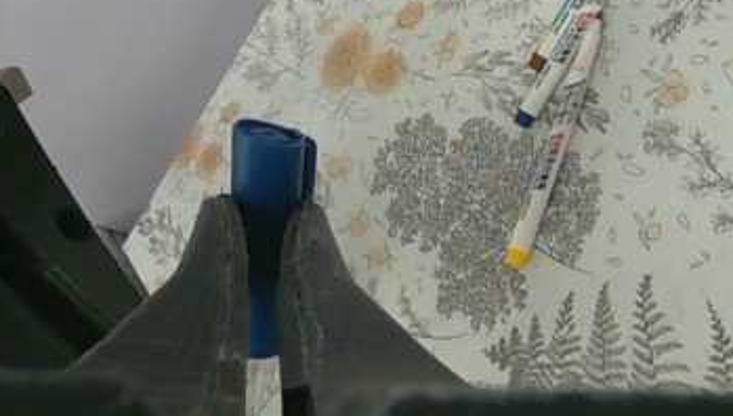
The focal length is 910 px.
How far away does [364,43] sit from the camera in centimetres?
58.7

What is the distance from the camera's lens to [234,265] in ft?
0.368

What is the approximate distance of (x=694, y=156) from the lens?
1.350 ft

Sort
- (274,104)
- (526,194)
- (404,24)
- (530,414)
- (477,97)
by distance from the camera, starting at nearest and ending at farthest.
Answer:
(530,414), (526,194), (477,97), (404,24), (274,104)

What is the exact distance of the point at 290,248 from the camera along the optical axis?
0.121 metres

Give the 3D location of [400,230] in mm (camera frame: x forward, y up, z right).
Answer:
(519, -11, 17)

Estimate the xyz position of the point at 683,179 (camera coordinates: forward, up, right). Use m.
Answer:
(0.413, 0.014, 0.137)

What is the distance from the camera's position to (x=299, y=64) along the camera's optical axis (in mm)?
629

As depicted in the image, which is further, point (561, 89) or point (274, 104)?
point (274, 104)

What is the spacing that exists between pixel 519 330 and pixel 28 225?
11.15 inches

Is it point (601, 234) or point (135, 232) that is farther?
point (135, 232)

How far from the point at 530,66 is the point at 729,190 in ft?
0.413

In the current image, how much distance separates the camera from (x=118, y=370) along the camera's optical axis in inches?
3.11

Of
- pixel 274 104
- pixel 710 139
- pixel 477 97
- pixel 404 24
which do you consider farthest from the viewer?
pixel 274 104

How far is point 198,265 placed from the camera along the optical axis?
112 millimetres

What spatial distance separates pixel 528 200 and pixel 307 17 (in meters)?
0.256

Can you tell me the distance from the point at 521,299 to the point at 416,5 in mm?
207

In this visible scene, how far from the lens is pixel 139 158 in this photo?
0.739 meters

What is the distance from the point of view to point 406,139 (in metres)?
0.536

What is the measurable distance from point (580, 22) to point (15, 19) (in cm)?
40.0

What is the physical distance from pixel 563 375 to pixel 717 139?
123 millimetres

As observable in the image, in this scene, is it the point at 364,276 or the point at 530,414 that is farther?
the point at 364,276

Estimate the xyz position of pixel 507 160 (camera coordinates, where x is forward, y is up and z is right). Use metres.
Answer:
(0.482, 0.026, 0.072)
